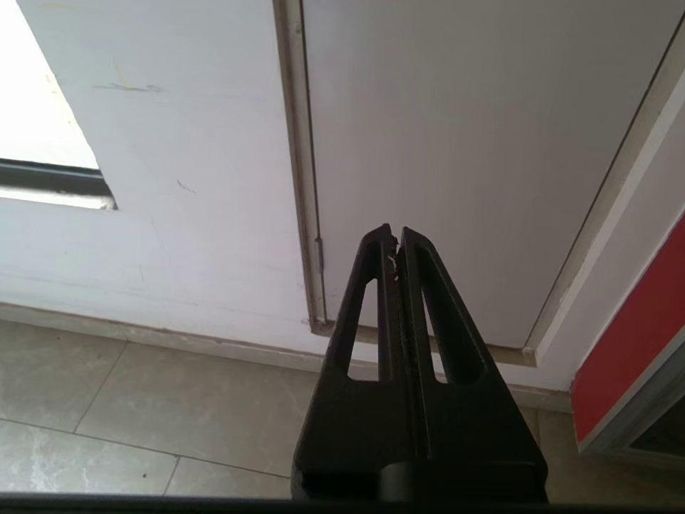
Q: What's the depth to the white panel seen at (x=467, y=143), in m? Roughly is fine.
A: ~0.78 metres.
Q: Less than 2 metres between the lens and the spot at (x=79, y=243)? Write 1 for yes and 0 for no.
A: 1
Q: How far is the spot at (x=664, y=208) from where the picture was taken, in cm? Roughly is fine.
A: ~74 centimetres.
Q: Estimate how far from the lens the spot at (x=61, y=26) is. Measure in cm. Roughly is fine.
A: ~74 centimetres.
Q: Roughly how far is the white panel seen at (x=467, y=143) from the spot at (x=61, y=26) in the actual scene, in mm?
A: ~669 millimetres.
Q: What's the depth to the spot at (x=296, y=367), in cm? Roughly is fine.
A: ~132 centimetres.
